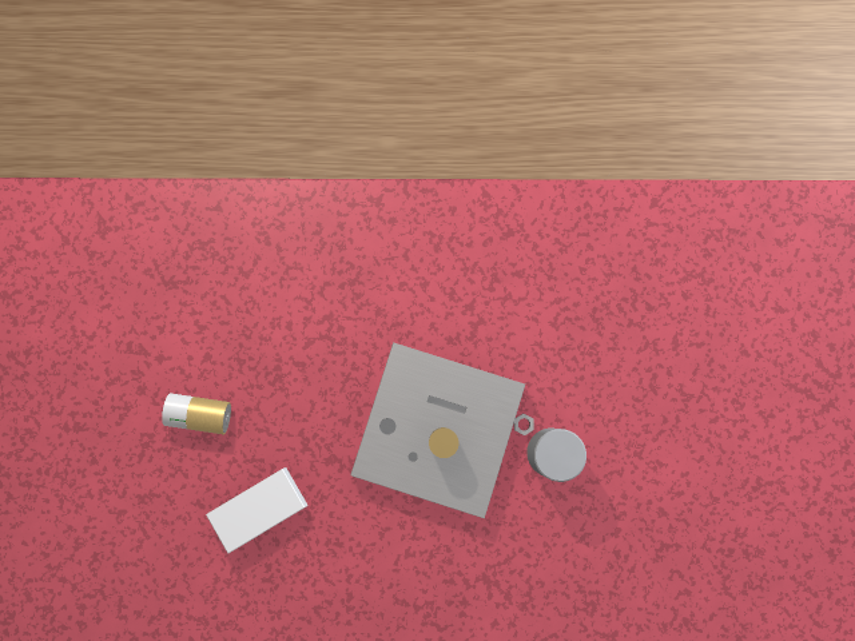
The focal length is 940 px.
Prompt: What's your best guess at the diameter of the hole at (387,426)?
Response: 1.6 centimetres.

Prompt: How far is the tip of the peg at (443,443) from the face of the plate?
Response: 4.2 centimetres.

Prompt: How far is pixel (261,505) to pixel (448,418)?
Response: 20.4 centimetres.

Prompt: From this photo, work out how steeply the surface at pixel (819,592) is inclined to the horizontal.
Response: 0°.

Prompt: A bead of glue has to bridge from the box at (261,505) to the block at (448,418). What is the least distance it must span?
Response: 5.5 centimetres.

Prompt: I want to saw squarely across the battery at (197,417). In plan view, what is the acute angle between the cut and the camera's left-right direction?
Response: 81°.

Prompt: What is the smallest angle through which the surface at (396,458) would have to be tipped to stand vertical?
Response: 90°.

